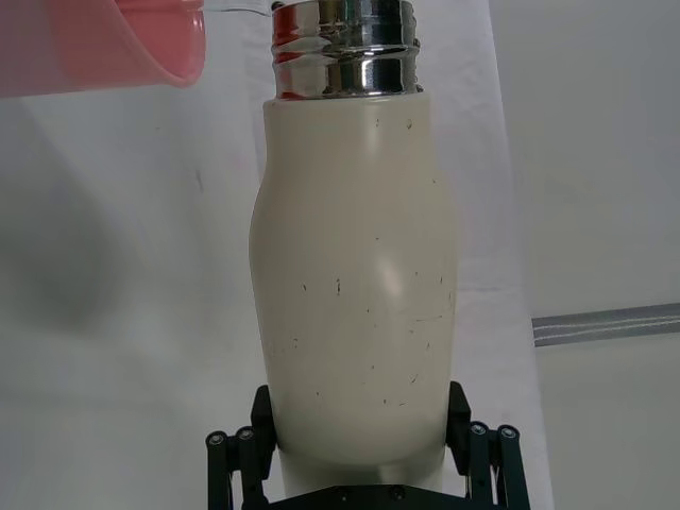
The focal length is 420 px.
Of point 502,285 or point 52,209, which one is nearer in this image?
point 52,209

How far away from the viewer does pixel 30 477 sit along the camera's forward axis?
6.01 inches

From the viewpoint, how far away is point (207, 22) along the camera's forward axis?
401mm

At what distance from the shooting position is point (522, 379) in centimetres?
53.3

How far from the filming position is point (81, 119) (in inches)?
8.10

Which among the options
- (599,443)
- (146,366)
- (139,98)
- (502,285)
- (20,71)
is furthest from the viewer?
(599,443)

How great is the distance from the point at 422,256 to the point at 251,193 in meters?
0.368

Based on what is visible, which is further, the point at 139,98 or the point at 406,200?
the point at 139,98

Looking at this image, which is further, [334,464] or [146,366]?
[146,366]

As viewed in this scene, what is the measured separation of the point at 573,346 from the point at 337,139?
803mm

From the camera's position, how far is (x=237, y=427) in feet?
1.085

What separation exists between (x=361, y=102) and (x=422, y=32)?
1.681 feet

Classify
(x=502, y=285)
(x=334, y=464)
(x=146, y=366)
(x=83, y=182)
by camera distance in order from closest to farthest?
(x=334, y=464), (x=83, y=182), (x=146, y=366), (x=502, y=285)

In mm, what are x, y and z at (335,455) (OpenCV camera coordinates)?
(-3, 65, 140)

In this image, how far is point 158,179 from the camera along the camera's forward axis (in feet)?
0.892

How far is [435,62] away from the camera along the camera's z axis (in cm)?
53.6

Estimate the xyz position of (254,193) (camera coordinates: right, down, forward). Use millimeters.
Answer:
(-100, -76, 471)

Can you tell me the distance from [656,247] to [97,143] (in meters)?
0.859

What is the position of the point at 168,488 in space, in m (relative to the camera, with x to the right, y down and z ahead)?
(-0.099, 0.128, 0.234)

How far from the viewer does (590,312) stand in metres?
0.754

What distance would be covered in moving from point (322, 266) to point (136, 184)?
18.0 cm

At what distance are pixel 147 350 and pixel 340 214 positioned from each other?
0.575ft

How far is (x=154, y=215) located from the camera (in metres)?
0.260
